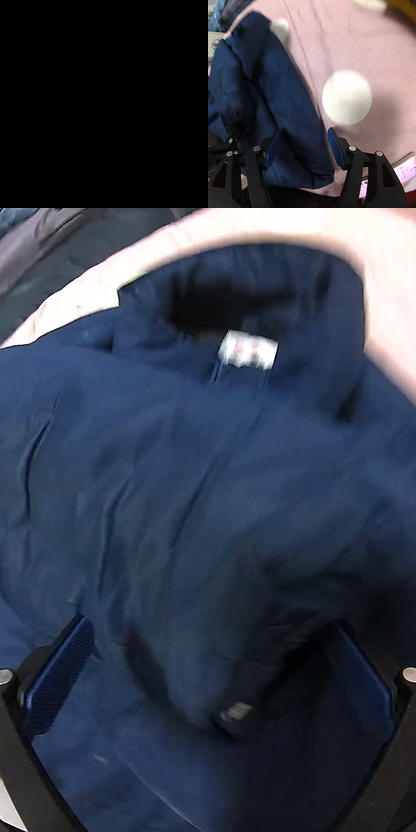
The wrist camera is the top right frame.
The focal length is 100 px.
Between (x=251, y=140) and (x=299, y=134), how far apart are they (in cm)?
8.5

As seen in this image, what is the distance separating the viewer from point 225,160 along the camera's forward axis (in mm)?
45

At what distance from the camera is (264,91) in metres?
0.13

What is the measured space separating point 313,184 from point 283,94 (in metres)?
0.15

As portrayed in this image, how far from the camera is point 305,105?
0.12 m

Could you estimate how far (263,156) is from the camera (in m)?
0.07

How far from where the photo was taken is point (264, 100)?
13.1 centimetres

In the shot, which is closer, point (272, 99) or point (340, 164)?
point (340, 164)

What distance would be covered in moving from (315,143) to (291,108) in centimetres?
5.6

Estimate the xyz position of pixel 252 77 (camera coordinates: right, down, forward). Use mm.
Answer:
(-85, -39, 121)

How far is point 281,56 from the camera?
0.11 meters

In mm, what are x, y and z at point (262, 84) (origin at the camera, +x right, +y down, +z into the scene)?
(-69, -29, 125)

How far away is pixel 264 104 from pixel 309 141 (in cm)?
8.2

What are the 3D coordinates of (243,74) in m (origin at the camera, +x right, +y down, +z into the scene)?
(-0.100, -0.045, 0.116)

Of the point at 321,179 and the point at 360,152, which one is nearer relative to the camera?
the point at 360,152

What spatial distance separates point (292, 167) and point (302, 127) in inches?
2.74

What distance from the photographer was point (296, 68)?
0.13 metres

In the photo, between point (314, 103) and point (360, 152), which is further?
point (314, 103)

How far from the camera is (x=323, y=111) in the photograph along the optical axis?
5.12 inches

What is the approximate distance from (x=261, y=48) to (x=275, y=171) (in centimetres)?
19.1

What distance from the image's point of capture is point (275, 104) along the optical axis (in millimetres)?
125
